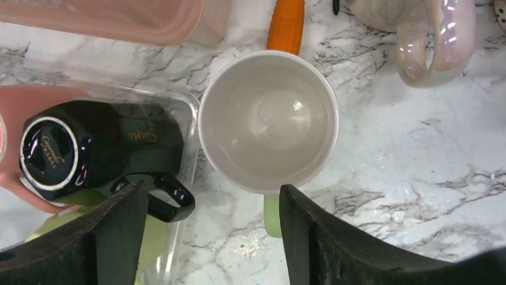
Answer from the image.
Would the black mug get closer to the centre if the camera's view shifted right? No.
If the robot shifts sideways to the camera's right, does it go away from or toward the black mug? Away from.
